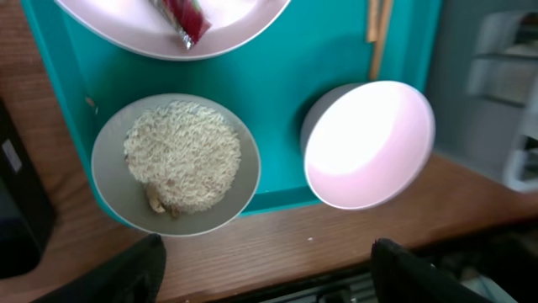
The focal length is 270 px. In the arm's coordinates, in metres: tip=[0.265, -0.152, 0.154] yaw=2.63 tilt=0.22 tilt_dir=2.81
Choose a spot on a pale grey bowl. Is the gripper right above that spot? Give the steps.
Pale grey bowl: at (120, 189)
Where the gripper would land: (231, 124)
Error right in the picture ≈ -0.091 m
Error up in the picture ≈ -0.046 m
Picture right, in the arm's axes = (cos(yaw), sin(yaw)) = (cos(2.63), sin(2.63)) = (-0.872, 0.490)
Picture up, in the arm's axes = (-sin(yaw), cos(yaw)) = (-0.490, -0.872)
Move = error right * picture right + error up * picture up = -0.091 * (-0.872, 0.490) + (-0.046) * (-0.490, -0.872) = (0.102, -0.004) m
Goal = tip + move = (0.265, -0.152) + (0.102, -0.004) = (0.367, -0.156) m
Distance to move = sqrt(0.102^2 + (-0.004)^2) = 0.102 m
Lined up (within 0.02 m)? 0.102 >= 0.02, so no
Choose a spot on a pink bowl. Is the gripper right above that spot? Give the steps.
Pink bowl: at (368, 130)
Where the gripper would land: (231, 124)
Error right in the picture ≈ 0.130 m
Error up in the picture ≈ -0.017 m
Picture right, in the arm's axes = (cos(yaw), sin(yaw)) = (cos(2.63), sin(2.63)) = (-0.872, 0.490)
Picture up, in the arm's axes = (-sin(yaw), cos(yaw)) = (-0.490, -0.872)
Move = error right * picture right + error up * picture up = 0.130 * (-0.872, 0.490) + (-0.017) * (-0.490, -0.872) = (-0.105, 0.079) m
Goal = tip + move = (0.265, -0.152) + (-0.105, 0.079) = (0.160, -0.073) m
Distance to move = sqrt((-0.105)^2 + 0.079^2) = 0.131 m
Lined up (within 0.02 m)? 0.131 >= 0.02, so no
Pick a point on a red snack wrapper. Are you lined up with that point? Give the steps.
Red snack wrapper: at (181, 13)
Where the gripper would land: (231, 124)
Error right in the picture ≈ -0.028 m
Error up in the picture ≈ 0.079 m
Picture right, in the arm's axes = (cos(yaw), sin(yaw)) = (cos(2.63), sin(2.63)) = (-0.872, 0.490)
Picture up, in the arm's axes = (-sin(yaw), cos(yaw)) = (-0.490, -0.872)
Move = error right * picture right + error up * picture up = -0.028 * (-0.872, 0.490) + 0.079 * (-0.490, -0.872) = (-0.014, -0.083) m
Goal = tip + move = (0.265, -0.152) + (-0.014, -0.083) = (0.251, -0.235) m
Distance to move = sqrt((-0.014)^2 + (-0.083)^2) = 0.084 m
Lined up (within 0.02 m)? 0.084 >= 0.02, so no
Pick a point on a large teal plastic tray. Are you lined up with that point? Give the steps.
Large teal plastic tray: at (307, 57)
Where the gripper would land: (231, 124)
Error right in the picture ≈ 0.068 m
Error up in the picture ≈ 0.048 m
Picture right, in the arm's axes = (cos(yaw), sin(yaw)) = (cos(2.63), sin(2.63)) = (-0.872, 0.490)
Picture up, in the arm's axes = (-sin(yaw), cos(yaw)) = (-0.490, -0.872)
Move = error right * picture right + error up * picture up = 0.068 * (-0.872, 0.490) + 0.048 * (-0.490, -0.872) = (-0.083, -0.009) m
Goal = tip + move = (0.265, -0.152) + (-0.083, -0.009) = (0.182, -0.161) m
Distance to move = sqrt((-0.083)^2 + (-0.009)^2) = 0.083 m
Lined up (within 0.02 m)? 0.083 >= 0.02, so no
